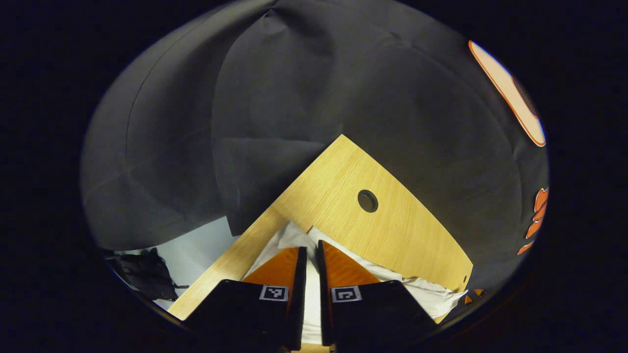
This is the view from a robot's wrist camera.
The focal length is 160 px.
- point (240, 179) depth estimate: 442mm.
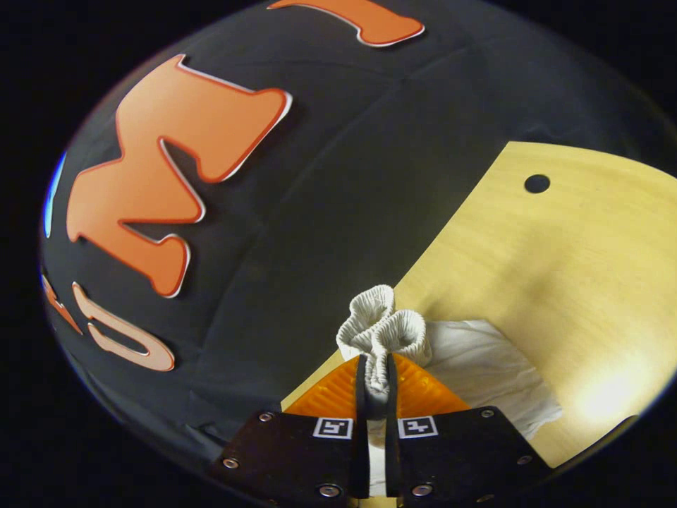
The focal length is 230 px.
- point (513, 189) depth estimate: 227mm.
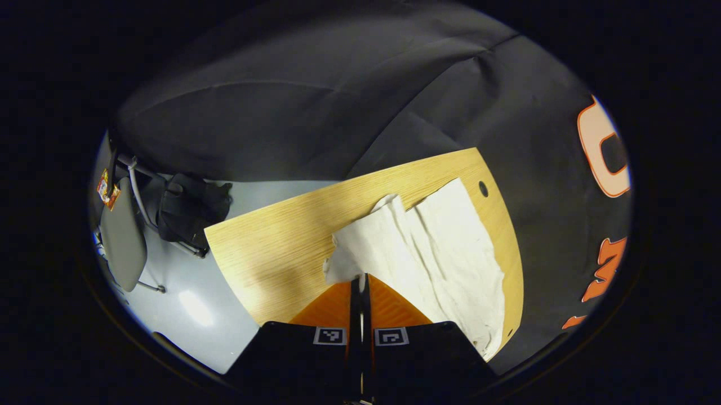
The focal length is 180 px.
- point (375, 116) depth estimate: 518mm.
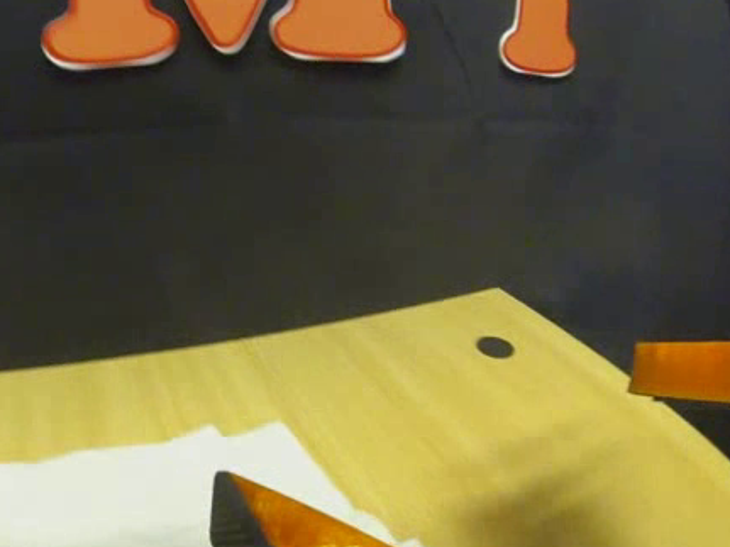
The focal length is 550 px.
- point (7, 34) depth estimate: 302mm.
